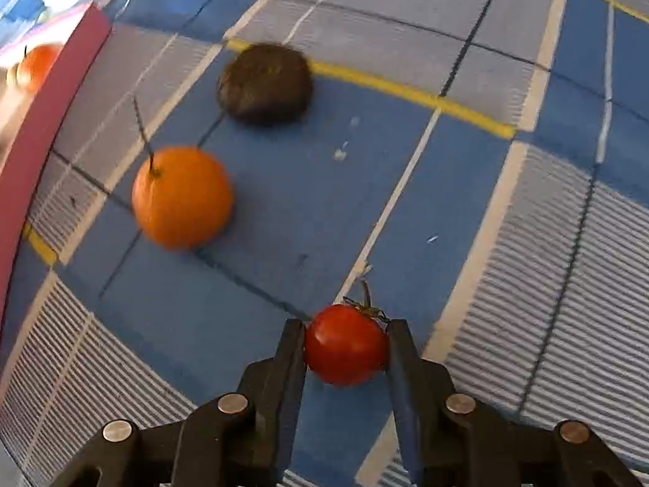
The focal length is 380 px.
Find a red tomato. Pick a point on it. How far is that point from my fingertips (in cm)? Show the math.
Where the fingertips would meet: pixel (348, 333), depth: about 12.9 cm
Red tomato: pixel (345, 345), depth: about 10.7 cm
Forward = object depth - fingertip depth = 10.7 - 12.9 = -2.2 cm
Right of the fingertips: about -0.1 cm
Down from the fingertips: about -0.3 cm
Distance = sqrt(forward^2 + right^2 + down^2) = sqrt((-2.2)^2 + (-0.1)^2 + (-0.3)^2) = 2.2 cm
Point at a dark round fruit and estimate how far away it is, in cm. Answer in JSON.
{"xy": [265, 91], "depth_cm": 15.5}
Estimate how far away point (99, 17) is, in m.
0.21
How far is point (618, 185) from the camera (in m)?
0.14
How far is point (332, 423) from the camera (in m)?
0.12
